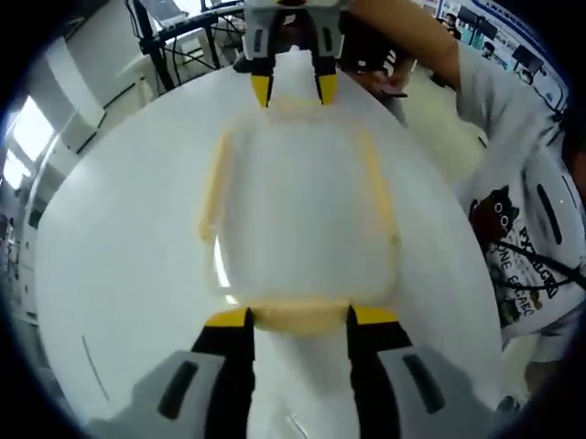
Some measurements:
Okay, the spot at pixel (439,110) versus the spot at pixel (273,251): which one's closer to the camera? the spot at pixel (273,251)
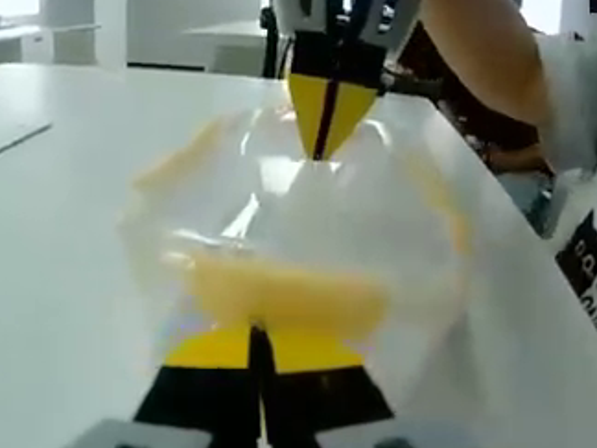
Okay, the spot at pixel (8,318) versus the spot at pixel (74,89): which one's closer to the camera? the spot at pixel (8,318)
